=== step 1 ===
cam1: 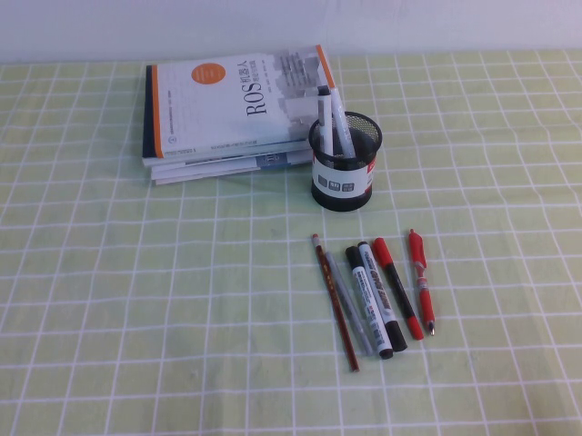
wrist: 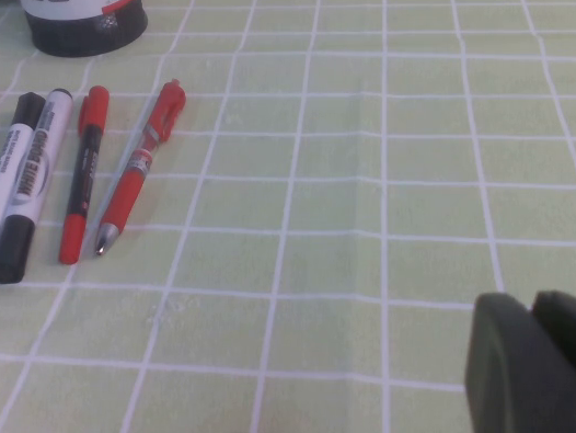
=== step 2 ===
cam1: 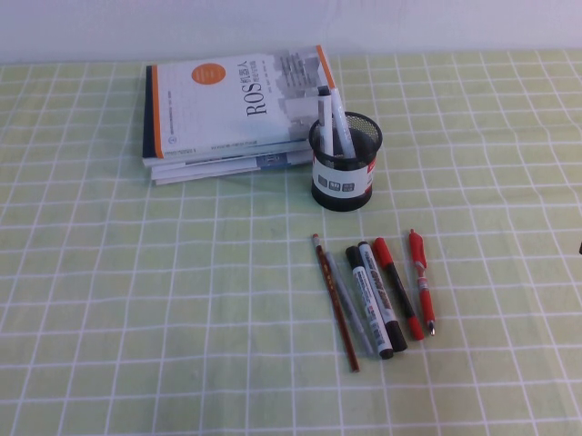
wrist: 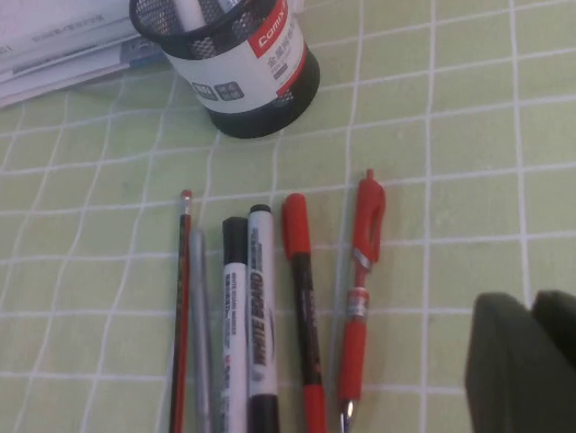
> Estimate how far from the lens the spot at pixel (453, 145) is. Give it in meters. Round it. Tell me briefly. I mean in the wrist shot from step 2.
Close to 0.38 metres.
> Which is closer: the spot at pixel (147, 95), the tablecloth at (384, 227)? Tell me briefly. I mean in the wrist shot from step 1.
Going with the tablecloth at (384, 227).
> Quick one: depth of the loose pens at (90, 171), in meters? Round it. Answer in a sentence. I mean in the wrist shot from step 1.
Its depth is about 0.34 metres.
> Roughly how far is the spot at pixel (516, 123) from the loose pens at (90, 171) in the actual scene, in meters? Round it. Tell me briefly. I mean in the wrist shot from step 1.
About 0.23 metres.
